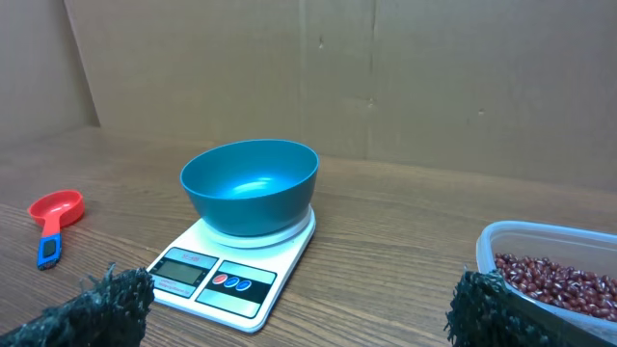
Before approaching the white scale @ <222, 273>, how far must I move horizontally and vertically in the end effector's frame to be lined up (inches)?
3.6 in left, 6.5 in down

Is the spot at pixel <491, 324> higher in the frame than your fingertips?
No

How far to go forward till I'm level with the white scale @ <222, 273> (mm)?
186 mm

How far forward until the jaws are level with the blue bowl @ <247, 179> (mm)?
345 mm

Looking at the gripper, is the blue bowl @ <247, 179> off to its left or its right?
Left

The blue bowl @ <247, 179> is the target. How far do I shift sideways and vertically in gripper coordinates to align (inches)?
3.5 in left, 5.2 in down

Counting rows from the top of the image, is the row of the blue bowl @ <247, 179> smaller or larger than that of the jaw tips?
Smaller

